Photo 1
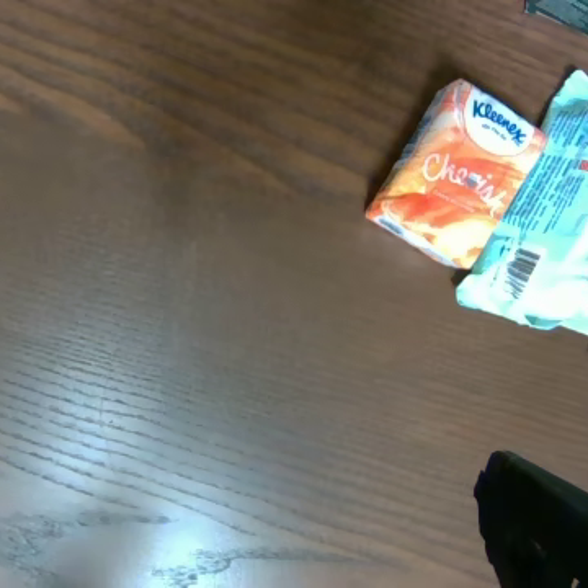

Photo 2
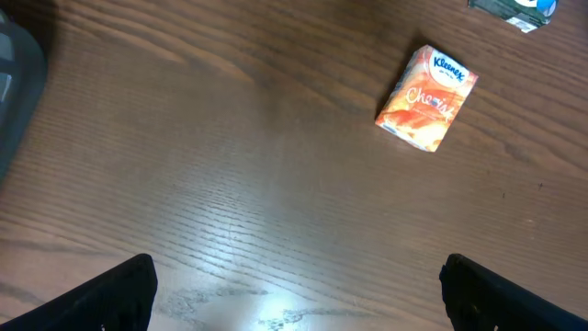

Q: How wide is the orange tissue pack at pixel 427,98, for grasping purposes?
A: ~0.054 meters
